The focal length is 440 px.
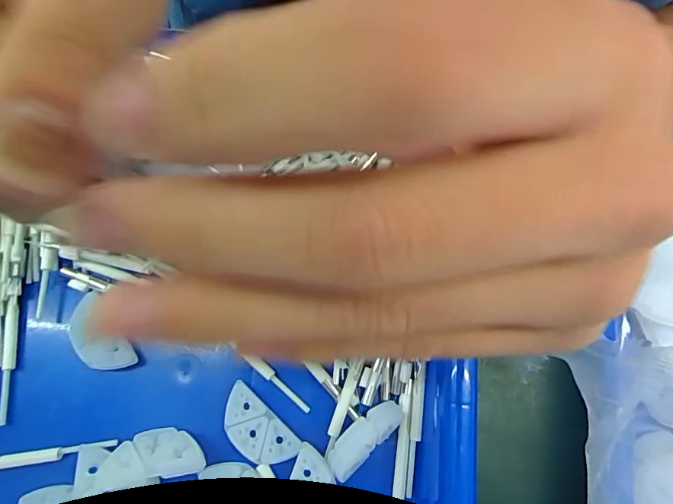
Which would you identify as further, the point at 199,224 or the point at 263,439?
the point at 263,439

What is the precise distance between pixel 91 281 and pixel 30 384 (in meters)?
0.05

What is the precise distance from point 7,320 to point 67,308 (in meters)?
0.02

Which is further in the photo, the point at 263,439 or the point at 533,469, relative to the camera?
the point at 533,469

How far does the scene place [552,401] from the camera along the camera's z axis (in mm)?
213

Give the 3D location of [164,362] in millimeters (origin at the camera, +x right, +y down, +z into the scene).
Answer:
(-79, 51, 208)

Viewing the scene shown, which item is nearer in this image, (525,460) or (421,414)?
(421,414)

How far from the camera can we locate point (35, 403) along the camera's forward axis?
0.20 meters

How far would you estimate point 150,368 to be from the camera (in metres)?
0.21

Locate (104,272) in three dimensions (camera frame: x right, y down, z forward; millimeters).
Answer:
(-109, 9, 214)

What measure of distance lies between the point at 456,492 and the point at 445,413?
0.03m

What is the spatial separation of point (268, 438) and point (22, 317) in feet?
0.42

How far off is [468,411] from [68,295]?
0.20 metres

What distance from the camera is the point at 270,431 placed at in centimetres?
18.7

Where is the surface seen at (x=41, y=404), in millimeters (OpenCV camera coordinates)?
(-132, 69, 205)

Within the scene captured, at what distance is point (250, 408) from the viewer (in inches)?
7.52

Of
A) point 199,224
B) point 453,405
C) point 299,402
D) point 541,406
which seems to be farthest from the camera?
point 541,406

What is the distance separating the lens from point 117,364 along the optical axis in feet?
0.66

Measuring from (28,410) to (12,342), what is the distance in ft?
0.10

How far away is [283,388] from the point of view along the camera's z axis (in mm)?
197

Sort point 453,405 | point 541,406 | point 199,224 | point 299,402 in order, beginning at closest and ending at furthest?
1. point 199,224
2. point 453,405
3. point 299,402
4. point 541,406

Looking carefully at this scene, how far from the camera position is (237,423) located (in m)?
0.19

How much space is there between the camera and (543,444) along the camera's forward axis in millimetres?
209
